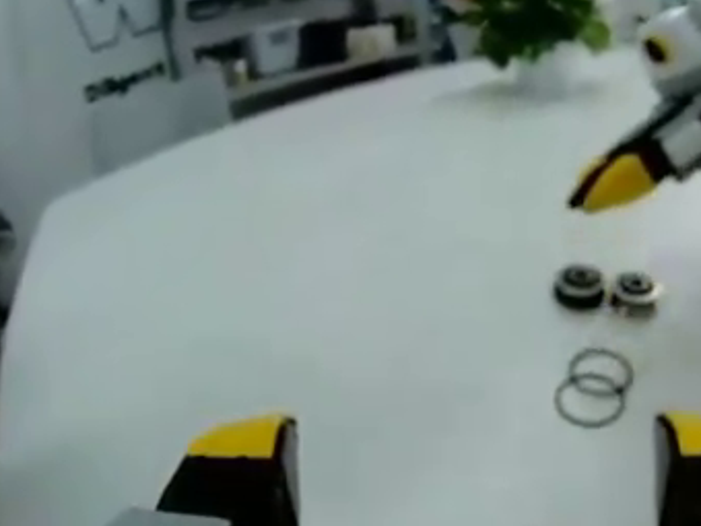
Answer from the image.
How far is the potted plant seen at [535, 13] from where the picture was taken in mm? Relative to the camera, the potted plant seen at [535, 13] sits at a depth of 745 mm.
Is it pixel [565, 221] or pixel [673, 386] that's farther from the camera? Given pixel [565, 221] and pixel [673, 386], the farther one from the lens is pixel [565, 221].
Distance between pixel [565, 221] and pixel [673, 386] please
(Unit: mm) The distance separating pixel [565, 221] and pixel [673, 386] is roughly 235 mm.
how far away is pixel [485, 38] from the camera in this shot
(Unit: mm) Looking through the camera, pixel [485, 38] is about 852 mm away.
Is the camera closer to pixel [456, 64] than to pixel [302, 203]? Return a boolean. false
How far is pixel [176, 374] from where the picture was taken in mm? In camera coordinates, pixel [176, 374] has a depth of 349 mm.
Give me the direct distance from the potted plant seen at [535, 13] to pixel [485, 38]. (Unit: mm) The straight-line distance between the potted plant seen at [535, 13] and pixel [485, 38] is 134 mm.
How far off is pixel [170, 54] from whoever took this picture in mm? Seen from the camera, pixel [170, 54] lies at a depth of 2257 mm.
